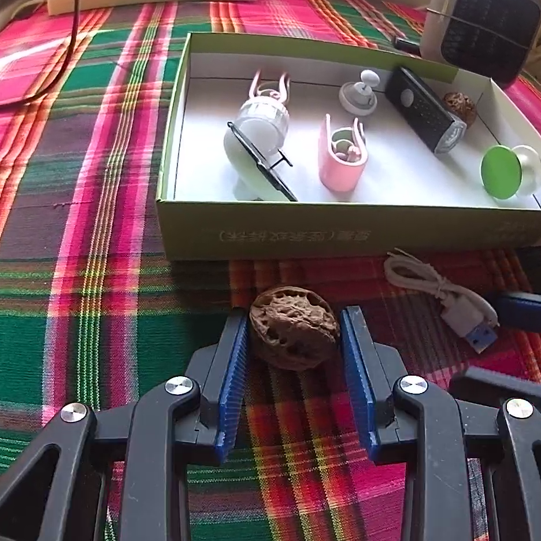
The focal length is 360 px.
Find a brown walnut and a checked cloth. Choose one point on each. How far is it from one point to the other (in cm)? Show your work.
Brown walnut: at (293, 335), depth ≈ 10.4 cm
Checked cloth: at (5, 238), depth ≈ 12.6 cm
Offset across the image ≈ 13.6 cm
Depth offset = 12.6 - 10.4 = 2.2 cm
Straight-line distance = √(offset across the image² + depth offset²) = √(13.6² + 2.2²) = 13.8 cm
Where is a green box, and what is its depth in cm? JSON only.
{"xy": [352, 233], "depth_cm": 13.6}
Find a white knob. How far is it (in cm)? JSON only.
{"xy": [358, 94], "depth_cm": 20.9}
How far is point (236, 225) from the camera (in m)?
0.122
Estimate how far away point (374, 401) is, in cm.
7.2
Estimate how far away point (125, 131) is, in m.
0.181
